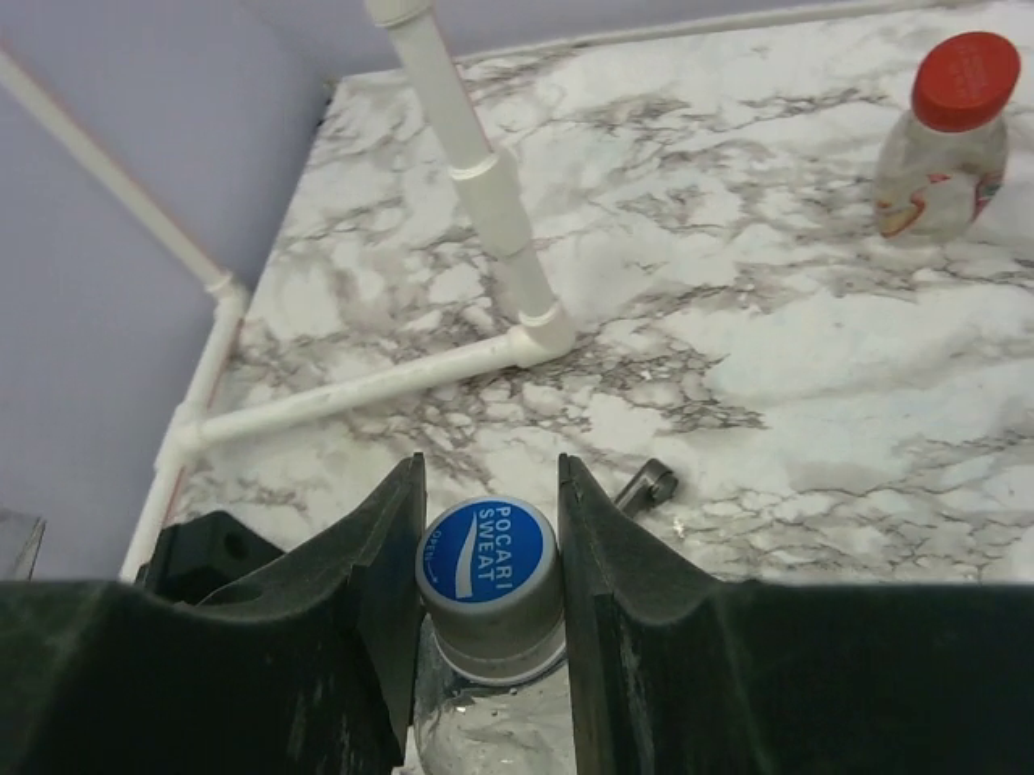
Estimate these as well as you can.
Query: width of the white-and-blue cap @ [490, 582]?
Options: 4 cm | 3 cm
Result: 3 cm
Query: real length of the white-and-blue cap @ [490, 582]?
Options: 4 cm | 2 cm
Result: 4 cm
